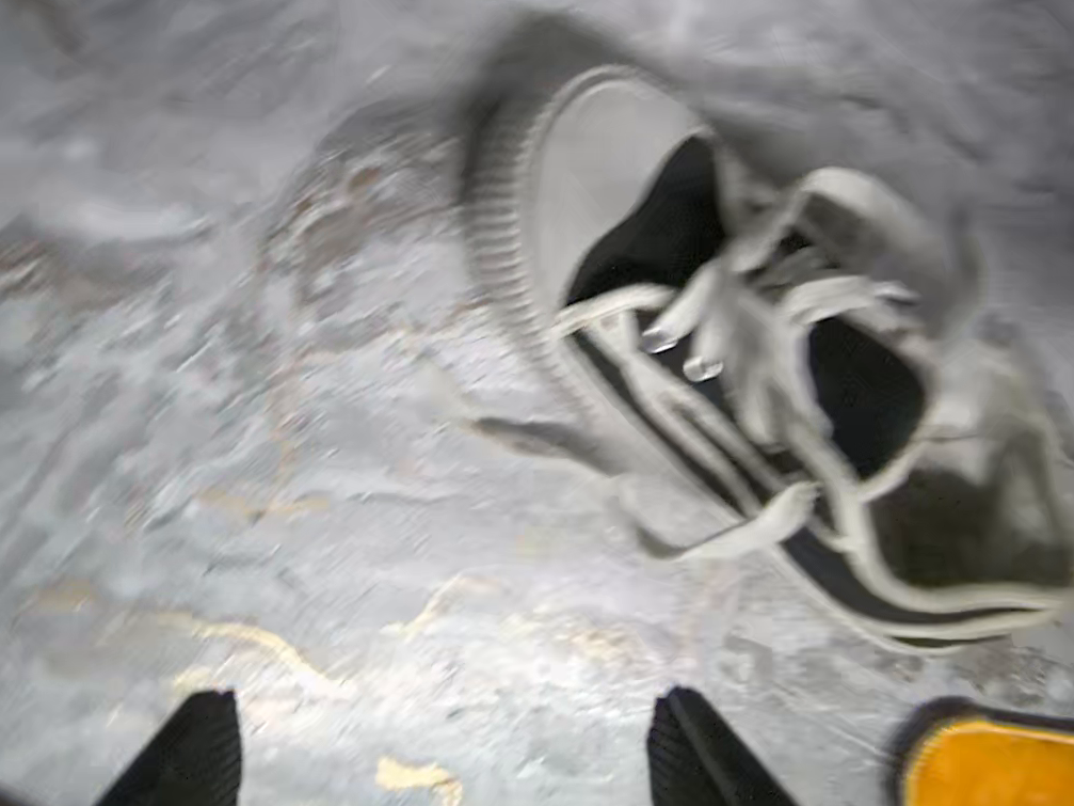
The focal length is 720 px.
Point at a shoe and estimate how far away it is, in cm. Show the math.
Pixel: (732, 313)
Edges: (594, 68), (951, 647)
Size in pixels = √((951 − 594)² + (647 − 68)²) = 680 px
True size ≈ 20.9 cm
Distance = focal length × true size / size in pixels = 720 × 20.9 / 680 = 22.1 cm
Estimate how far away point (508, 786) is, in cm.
27.0
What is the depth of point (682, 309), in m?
0.213
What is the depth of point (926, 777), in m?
0.311
